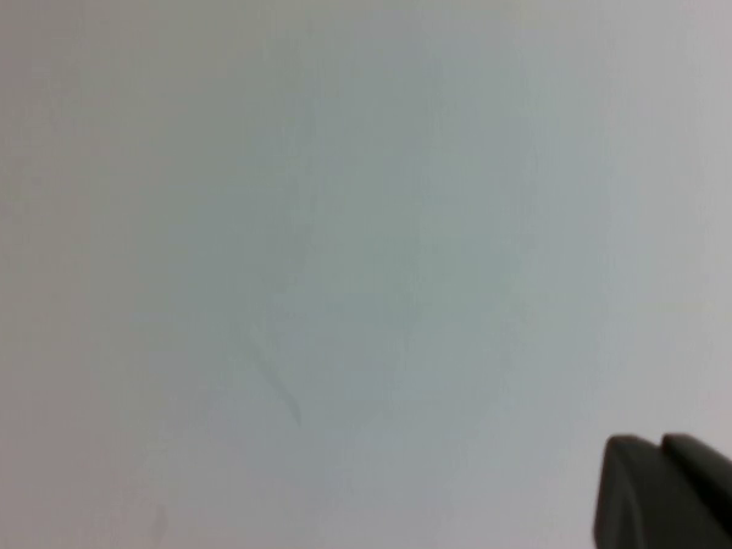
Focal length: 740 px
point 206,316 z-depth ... 0.614 metres
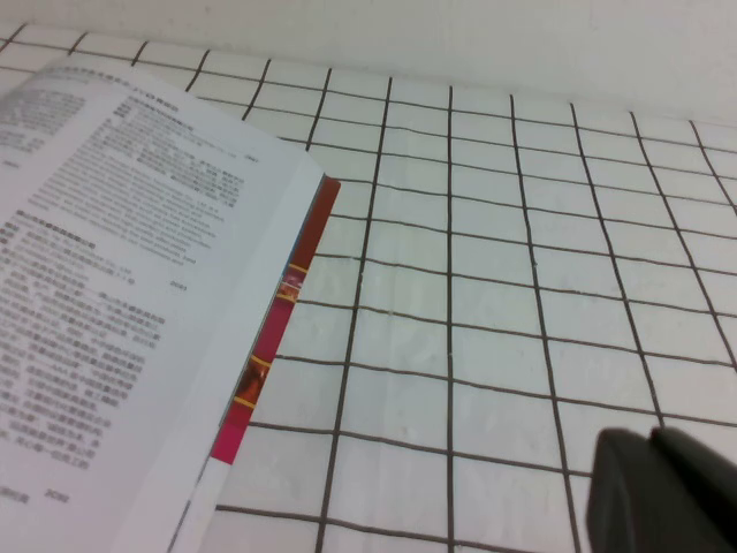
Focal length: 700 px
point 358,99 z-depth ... 0.531 metres
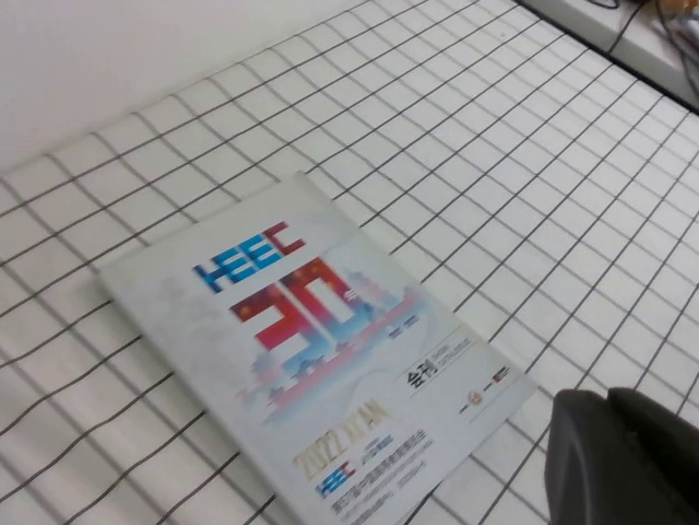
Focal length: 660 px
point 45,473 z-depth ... 0.480 metres
